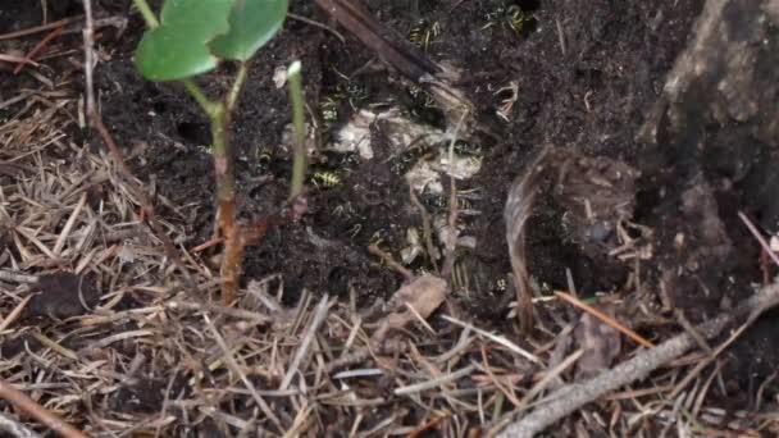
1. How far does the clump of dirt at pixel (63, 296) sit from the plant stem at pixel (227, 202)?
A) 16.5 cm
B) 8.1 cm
B) 8.1 cm
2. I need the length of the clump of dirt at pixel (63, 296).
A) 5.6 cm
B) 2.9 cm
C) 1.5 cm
B) 2.9 cm
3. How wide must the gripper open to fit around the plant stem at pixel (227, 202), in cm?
0.7 cm
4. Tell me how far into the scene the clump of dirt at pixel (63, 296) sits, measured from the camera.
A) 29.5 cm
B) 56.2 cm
B) 56.2 cm
